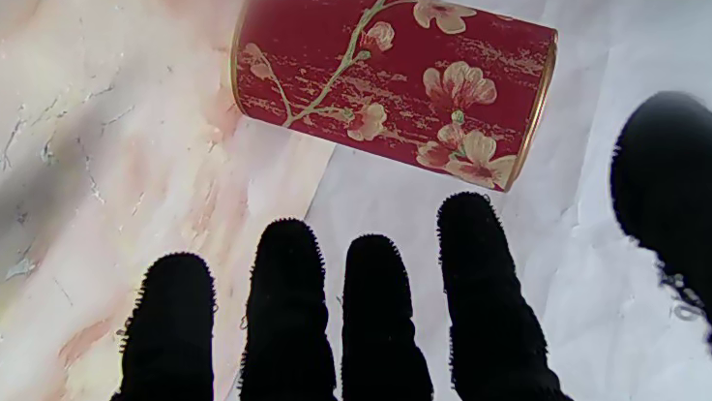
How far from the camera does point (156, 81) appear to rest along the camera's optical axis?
0.259m

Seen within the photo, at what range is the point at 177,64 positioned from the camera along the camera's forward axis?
0.273 metres

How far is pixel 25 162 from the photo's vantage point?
0.198m

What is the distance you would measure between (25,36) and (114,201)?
9.4 centimetres

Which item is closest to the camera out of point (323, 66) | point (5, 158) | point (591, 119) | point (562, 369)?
point (5, 158)

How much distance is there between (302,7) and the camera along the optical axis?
0.303 m

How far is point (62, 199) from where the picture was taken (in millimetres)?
222

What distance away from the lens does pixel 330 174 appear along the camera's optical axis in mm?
567

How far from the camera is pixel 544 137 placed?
541 millimetres

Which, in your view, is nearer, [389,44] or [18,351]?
[18,351]

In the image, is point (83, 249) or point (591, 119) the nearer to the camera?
point (83, 249)

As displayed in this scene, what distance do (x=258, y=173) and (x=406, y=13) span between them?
18.1 cm

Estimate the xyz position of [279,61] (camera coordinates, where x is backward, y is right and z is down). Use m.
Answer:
(-0.307, -0.044, -0.081)

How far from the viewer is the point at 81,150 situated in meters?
0.225

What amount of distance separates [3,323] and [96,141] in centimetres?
8.0

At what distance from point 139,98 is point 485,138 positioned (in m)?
0.174

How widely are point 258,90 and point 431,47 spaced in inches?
4.29

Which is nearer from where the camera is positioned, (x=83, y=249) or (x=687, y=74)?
(x=83, y=249)

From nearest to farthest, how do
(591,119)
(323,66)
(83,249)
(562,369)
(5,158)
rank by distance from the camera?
(5,158)
(83,249)
(323,66)
(562,369)
(591,119)

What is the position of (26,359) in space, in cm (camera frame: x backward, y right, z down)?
(-22.9, -13.9, 6.7)

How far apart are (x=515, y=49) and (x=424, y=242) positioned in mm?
258

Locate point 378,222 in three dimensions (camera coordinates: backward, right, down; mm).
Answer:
(-527, 24, 21)

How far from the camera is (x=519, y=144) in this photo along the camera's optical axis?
10.91 inches
